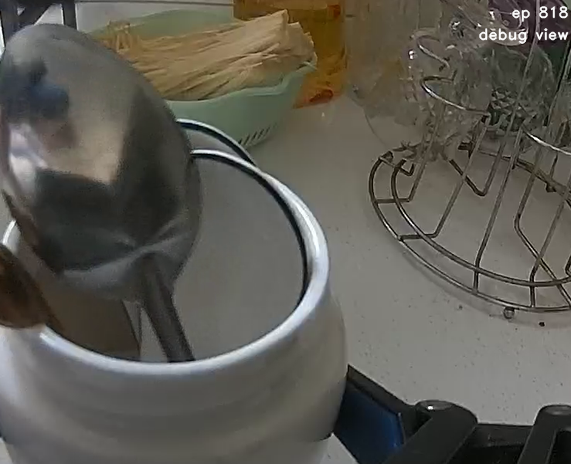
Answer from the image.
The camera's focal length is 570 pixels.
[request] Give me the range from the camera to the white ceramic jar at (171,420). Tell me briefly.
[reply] About 82 millimetres.
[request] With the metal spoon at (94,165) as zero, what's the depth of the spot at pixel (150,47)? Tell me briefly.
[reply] By about 255 millimetres.
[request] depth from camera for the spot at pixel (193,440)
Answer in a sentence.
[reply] The camera is 84 millimetres from the spot at pixel (193,440).
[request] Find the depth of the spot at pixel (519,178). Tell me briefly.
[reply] Looks like 382 millimetres.
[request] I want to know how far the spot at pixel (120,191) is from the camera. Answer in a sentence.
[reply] It's about 84 millimetres away.
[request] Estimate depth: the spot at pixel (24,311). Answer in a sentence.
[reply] That's 80 millimetres.
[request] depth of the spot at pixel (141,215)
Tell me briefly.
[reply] Somewhere near 87 millimetres.
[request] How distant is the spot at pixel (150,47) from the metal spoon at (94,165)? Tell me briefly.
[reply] About 282 millimetres.
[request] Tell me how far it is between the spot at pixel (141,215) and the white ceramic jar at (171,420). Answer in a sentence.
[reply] They're about 32 millimetres apart.
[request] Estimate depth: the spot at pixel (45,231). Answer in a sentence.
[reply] The spot at pixel (45,231) sits about 80 millimetres away.
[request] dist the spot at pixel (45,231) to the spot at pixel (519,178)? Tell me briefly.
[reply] About 366 millimetres, straight-line.
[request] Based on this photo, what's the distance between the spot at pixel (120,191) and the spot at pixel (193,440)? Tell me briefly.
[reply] 41 millimetres
